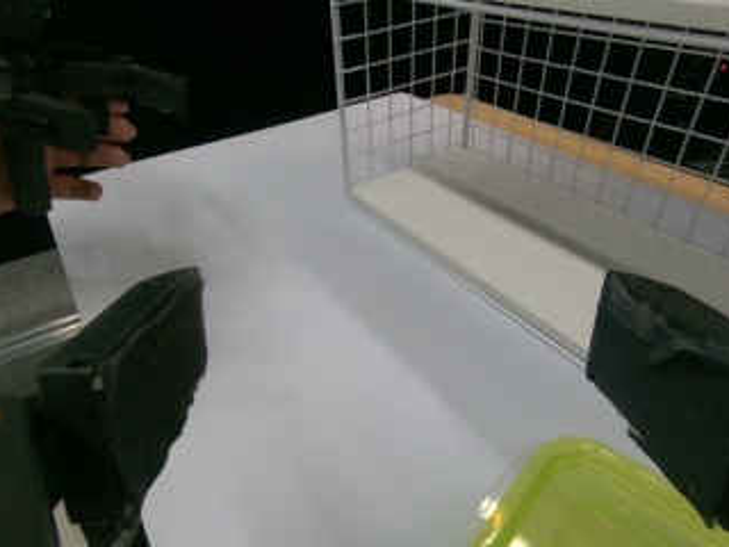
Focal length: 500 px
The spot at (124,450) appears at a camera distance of 63 mm.
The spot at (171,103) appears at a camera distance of 339 mm.
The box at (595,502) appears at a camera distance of 236 mm.
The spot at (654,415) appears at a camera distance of 77 mm.
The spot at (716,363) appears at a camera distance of 65 mm.
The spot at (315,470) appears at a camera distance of 258 mm.
